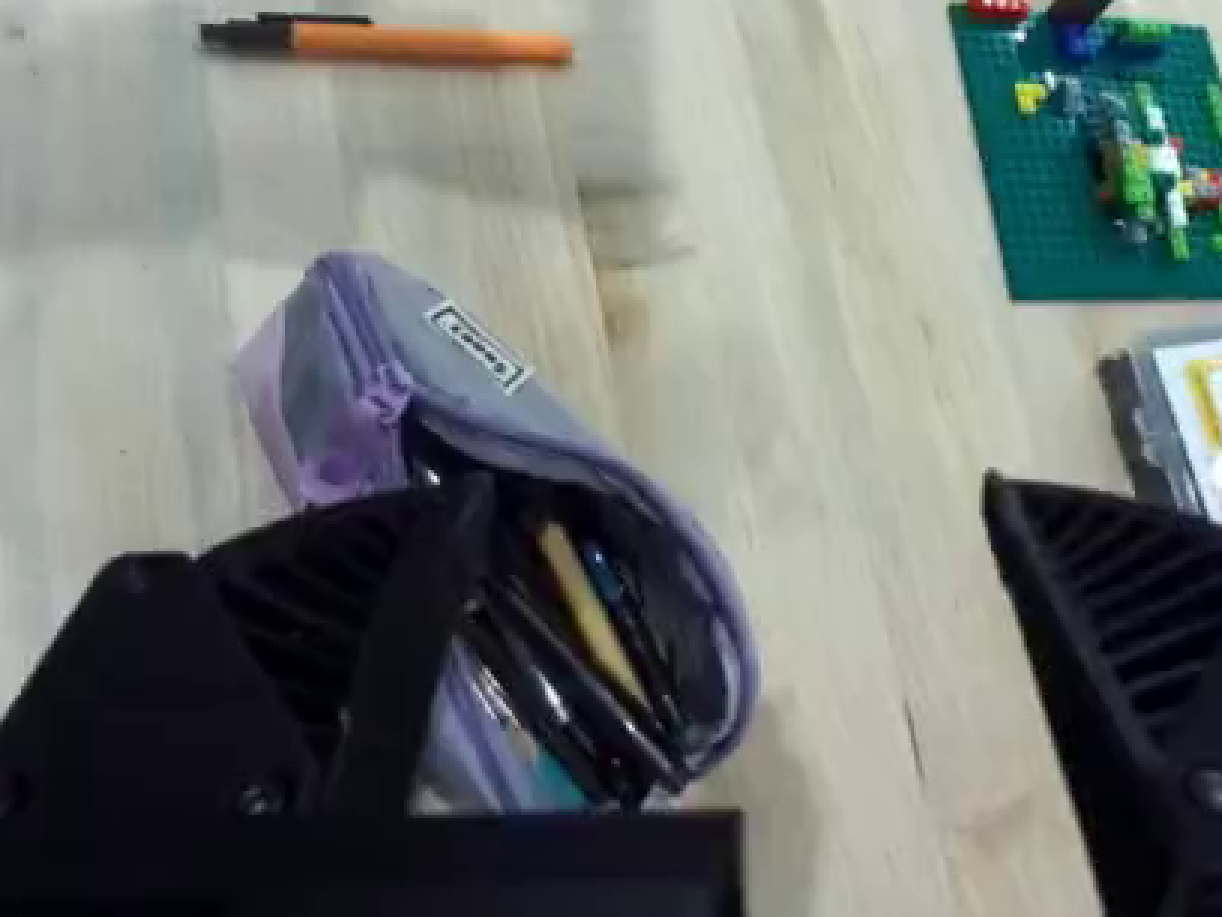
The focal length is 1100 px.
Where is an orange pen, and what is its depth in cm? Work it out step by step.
Pixel: (274, 34)
Opposite edges: (201, 30), (569, 49)
Apparent span = √((569 - 201)² + (49 - 30)²) = 368 px
Physical span ≈ 14.5 cm
Depth = focal length × physical span / apparent span = 1100 × 14.5 / 368 = 43.3 cm
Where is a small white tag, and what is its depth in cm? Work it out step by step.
Pixel: (453, 319)
Opposite edges: (437, 306), (521, 382)
Apparent span = √((521 - 437)² + (382 - 306)²) = 113 px
Physical span ≈ 3.8 cm
Depth = focal length × physical span / apparent span = 1100 × 3.8 / 113 = 37.0 cm
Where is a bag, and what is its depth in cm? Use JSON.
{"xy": [393, 394], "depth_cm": 31.2}
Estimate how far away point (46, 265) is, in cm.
38.9
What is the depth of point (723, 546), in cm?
43.2
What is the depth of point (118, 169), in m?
0.407
